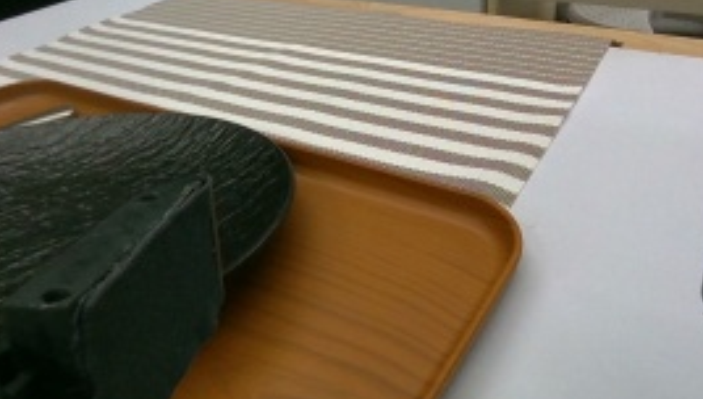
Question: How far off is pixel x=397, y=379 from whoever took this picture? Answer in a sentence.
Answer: Pixel x=397, y=379 has a depth from the camera of 18.7 cm.

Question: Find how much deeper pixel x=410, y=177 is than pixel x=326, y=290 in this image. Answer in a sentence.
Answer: Measured from the camera, pixel x=410, y=177 sits behind pixel x=326, y=290 by 3.7 cm.

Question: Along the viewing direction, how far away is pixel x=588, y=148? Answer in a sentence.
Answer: Pixel x=588, y=148 sits 28.7 cm from the camera.

